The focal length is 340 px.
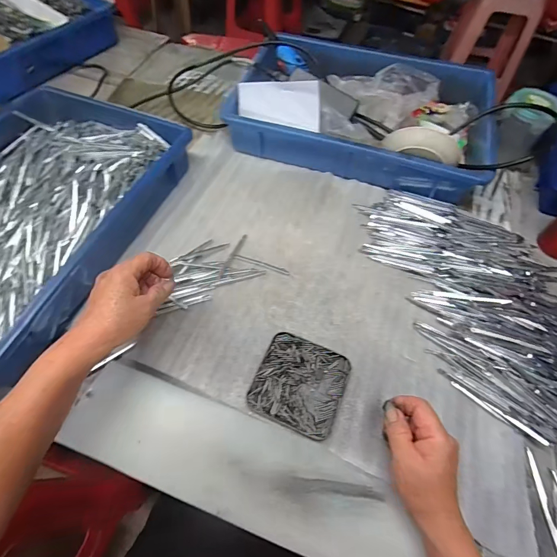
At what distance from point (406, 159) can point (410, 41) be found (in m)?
1.794

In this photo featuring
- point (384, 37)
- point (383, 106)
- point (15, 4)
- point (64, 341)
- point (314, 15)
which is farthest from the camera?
point (314, 15)

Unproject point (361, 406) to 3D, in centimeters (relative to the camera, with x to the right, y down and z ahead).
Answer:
(9.5, 14.6, 38.3)

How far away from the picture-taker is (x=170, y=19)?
1722 millimetres

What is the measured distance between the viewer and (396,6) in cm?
202.9

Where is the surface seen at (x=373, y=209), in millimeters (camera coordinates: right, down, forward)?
(150, -110, 535)

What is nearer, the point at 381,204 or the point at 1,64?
the point at 381,204

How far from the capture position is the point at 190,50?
0.782 metres

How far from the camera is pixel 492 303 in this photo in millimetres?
433

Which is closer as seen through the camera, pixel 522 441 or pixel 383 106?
pixel 522 441

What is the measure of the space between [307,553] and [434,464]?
0.476 feet

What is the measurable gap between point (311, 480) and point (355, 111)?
0.557m

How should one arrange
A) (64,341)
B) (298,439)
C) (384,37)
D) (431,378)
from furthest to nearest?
1. (384,37)
2. (431,378)
3. (298,439)
4. (64,341)

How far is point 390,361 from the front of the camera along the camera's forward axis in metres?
0.415

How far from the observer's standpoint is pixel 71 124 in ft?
1.828

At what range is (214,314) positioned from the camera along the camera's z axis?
1.436ft

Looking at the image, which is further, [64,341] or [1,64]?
[1,64]

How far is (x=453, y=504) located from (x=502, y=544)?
0.087 meters

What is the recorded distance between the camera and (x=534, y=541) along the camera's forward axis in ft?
1.035

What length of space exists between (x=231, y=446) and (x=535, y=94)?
684 millimetres

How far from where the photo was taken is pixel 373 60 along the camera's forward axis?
611mm

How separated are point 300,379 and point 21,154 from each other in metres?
0.530

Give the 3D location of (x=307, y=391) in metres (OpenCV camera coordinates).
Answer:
(0.033, 0.131, 0.390)
